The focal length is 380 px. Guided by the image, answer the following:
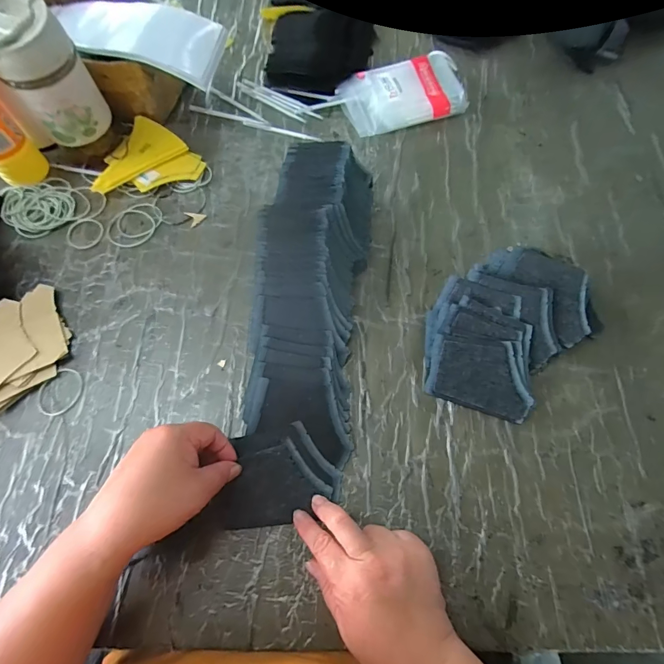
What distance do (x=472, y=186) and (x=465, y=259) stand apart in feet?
0.374

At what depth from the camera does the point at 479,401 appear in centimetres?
38.3

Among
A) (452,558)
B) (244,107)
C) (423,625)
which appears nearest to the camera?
(423,625)

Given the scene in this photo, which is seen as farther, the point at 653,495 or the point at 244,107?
the point at 244,107

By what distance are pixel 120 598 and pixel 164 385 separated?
183mm

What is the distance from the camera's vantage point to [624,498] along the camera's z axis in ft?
1.187

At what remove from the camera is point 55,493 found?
0.348 m

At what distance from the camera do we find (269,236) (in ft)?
1.365

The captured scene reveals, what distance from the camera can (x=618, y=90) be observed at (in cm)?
54.8

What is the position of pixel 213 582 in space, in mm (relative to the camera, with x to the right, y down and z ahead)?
(-102, 215, 325)

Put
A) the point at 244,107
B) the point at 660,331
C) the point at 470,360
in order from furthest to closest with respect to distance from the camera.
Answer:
1. the point at 244,107
2. the point at 660,331
3. the point at 470,360

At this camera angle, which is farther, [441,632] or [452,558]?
[452,558]

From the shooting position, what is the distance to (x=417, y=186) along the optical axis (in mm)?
498

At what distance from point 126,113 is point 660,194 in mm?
705

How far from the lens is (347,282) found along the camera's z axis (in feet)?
1.390

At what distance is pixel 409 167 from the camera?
51.1cm

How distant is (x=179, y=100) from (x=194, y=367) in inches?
15.37

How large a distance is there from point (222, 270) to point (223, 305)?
4.5 cm

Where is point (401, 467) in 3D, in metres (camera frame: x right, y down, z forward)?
(0.067, 0.132, 0.367)

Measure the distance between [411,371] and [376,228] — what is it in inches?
7.33

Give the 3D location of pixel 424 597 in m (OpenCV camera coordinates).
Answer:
(0.070, 0.199, 0.284)

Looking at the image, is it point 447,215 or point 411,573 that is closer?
point 411,573

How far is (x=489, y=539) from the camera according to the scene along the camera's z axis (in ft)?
1.130
